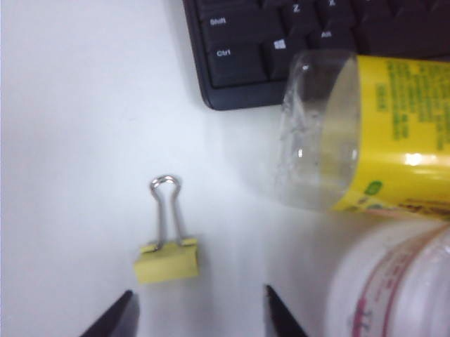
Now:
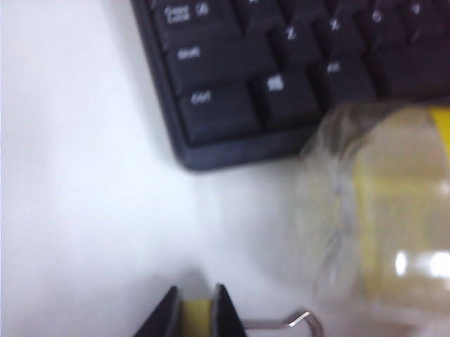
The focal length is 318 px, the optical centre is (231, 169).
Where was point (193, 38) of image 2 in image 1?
[222, 11]
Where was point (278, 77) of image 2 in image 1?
[282, 40]
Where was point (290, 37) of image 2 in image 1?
[295, 10]
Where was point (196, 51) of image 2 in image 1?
[223, 20]
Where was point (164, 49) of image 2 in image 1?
[201, 18]
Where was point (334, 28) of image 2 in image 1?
[330, 4]
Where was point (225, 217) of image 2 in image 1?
[236, 146]
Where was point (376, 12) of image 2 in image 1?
out of view
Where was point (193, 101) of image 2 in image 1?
[218, 54]
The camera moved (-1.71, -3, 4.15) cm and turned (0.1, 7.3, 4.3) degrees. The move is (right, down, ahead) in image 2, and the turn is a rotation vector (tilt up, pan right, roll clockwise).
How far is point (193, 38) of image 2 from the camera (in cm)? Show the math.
Same point in image 1: (222, 11)
Lens distortion: small
Without the rotation = (222, 11) rotated by (-0.1, -7.3, -4.3) degrees = (169, 12)
Parallax in y = 12 - 38 = -26 px
Pixels from centre = 12 - 169 = -157 px
Depth = (focal length * move down - pixels from centre * move ahead) / parallax = (318 * (-3) - (-157) * 4.15) / (-26) = (-954 - (-651.55)) / (-26) = -302.45 / (-26) = 11.6 cm
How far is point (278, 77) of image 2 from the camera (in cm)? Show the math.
Same point in image 1: (282, 40)
Lens distortion: small
Without the rotation = (282, 40) rotated by (-0.1, -7.3, -4.3) degrees = (231, 40)
Parallax in x = 231 - 278 = -47 px
Pixels from centre = 231 - 231 = 0 px
Depth = (focal length * move right - pixels from centre * move ahead) / parallax = (318 * (-1.71) - 0 * 4.15) / (-47) = (-543.78 - 0) / (-47) = -543.78 / (-47) = 11.6 cm
